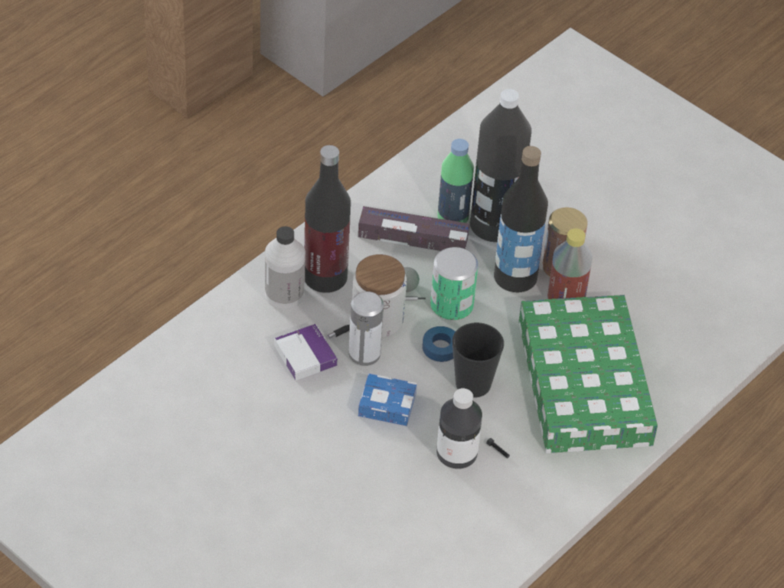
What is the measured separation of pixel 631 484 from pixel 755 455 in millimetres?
1126

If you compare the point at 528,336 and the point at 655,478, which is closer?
the point at 528,336

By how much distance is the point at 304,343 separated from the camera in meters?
3.59

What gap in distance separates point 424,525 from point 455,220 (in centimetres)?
64.5

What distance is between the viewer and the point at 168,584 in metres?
3.29

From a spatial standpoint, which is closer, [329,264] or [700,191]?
[329,264]

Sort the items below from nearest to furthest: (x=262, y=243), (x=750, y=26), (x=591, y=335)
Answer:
1. (x=591, y=335)
2. (x=262, y=243)
3. (x=750, y=26)

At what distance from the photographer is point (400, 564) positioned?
3.33 meters

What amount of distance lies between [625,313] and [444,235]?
35.0cm

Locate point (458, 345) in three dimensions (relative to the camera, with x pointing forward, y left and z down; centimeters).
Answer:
(353.0, -10.8, 8.4)

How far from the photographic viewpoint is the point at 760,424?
4573mm

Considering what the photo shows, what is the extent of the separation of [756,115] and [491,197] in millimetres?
1670

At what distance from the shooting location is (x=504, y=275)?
3.69 meters

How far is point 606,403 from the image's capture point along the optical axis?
3490 mm

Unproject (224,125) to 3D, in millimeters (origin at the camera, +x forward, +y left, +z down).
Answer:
(5095, 394, -395)

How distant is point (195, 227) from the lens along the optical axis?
15.996ft

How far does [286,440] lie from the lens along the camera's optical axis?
3479 millimetres
